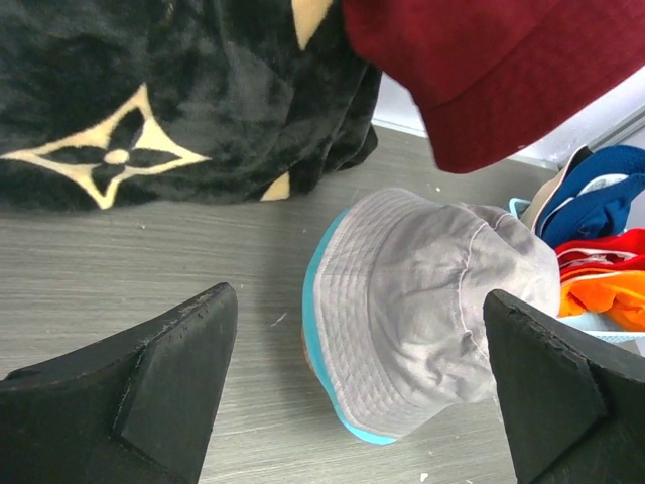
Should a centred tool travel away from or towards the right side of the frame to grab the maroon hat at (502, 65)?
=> towards
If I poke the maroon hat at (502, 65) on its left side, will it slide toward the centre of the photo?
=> no
